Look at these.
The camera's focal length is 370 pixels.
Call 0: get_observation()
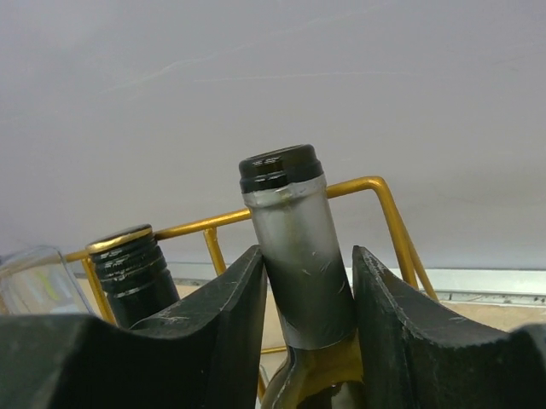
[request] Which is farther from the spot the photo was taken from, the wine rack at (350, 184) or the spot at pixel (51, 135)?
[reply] spot at pixel (51, 135)
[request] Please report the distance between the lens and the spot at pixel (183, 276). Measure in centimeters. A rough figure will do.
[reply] 49
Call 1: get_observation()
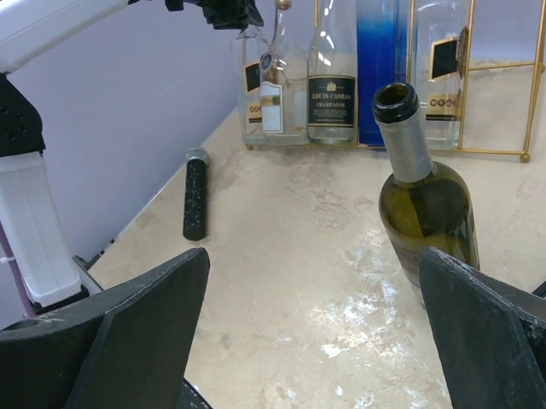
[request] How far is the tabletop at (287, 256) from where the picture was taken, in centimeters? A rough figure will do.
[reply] 57
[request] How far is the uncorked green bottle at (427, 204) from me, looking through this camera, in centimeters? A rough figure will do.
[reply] 27
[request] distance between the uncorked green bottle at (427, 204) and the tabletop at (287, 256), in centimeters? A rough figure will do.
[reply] 32
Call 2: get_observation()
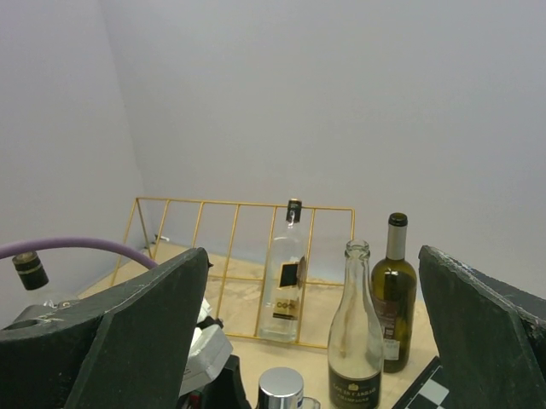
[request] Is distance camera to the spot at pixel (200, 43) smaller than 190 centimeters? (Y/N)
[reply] Y
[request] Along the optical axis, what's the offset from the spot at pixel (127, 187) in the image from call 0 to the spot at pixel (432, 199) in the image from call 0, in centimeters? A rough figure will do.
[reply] -12
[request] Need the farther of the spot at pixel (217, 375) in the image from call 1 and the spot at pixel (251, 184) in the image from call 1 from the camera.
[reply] spot at pixel (251, 184) in the image from call 1
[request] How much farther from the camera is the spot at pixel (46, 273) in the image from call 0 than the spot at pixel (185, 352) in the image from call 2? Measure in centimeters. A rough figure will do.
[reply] 7
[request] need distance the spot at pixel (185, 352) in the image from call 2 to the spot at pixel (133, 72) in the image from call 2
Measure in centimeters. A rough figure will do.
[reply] 100
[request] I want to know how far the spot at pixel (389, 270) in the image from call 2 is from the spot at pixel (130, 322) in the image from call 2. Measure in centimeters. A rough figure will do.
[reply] 51
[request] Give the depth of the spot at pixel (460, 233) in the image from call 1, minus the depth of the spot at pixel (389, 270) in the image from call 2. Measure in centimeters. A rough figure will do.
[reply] -28
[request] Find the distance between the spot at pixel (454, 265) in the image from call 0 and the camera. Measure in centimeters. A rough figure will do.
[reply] 32
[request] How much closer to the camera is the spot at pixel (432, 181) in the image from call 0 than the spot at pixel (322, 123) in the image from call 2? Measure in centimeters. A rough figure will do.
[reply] 55
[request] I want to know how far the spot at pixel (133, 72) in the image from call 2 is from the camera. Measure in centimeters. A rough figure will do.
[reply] 99
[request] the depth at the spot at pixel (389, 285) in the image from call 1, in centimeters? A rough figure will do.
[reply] 46
